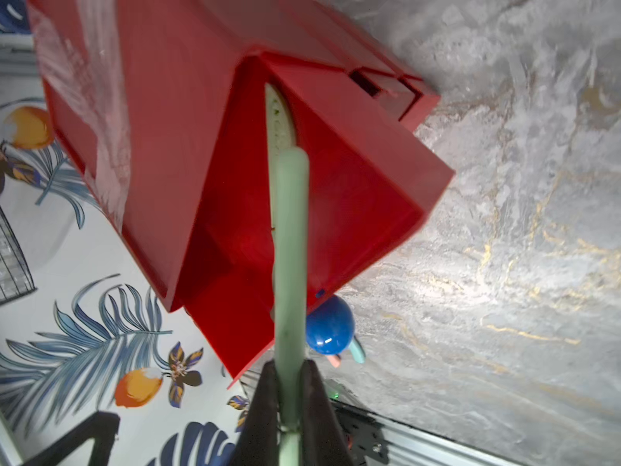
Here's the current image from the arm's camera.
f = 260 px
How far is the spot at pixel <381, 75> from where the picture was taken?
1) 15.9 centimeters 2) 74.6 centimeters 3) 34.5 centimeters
1)
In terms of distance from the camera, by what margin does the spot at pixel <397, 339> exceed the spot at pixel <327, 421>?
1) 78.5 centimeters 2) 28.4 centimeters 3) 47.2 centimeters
2)
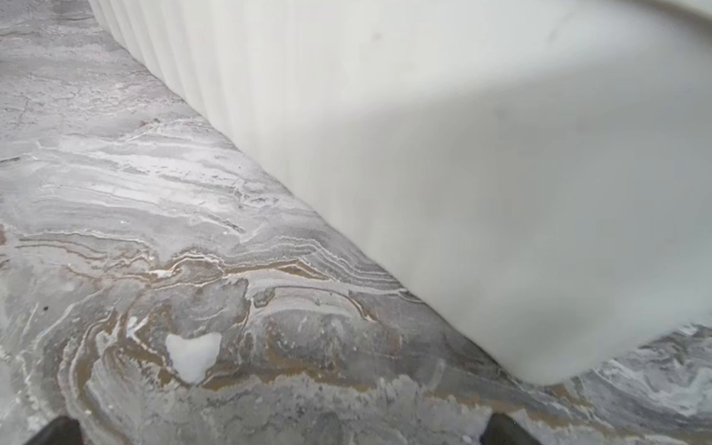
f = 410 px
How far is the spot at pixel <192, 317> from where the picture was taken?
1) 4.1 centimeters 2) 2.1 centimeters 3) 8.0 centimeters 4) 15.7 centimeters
4)
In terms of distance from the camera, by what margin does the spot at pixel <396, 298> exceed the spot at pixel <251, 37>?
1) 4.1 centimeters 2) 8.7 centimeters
1)
